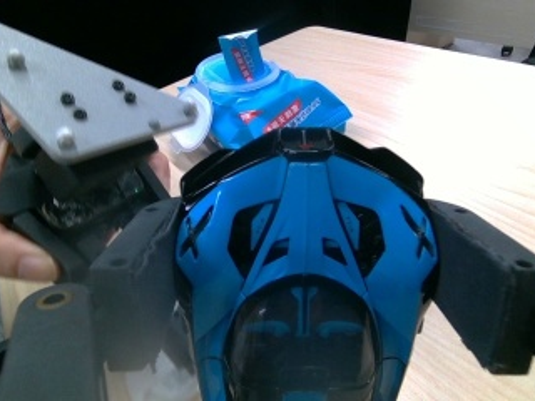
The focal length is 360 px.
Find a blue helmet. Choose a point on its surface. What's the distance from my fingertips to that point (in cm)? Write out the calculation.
Where the fingertips would meet: at (297, 221), depth ≈ 11.2 cm
Blue helmet: at (306, 256), depth ≈ 7.3 cm
Ahead = object depth − fingertip depth = 7.3 − 11.2 = -3.9 cm
Right of the fingertips ≈ -0.1 cm
Down from the fingertips ≈ 0.5 cm
Total distance = √(ahead² + right² + down²) = √((-3.9)² + (-0.1)² + 0.5²) = 3.9 cm
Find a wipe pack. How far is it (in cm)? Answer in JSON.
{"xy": [249, 96], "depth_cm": 34.5}
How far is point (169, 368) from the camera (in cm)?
22.5
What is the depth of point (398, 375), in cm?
7.9
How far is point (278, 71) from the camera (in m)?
0.372
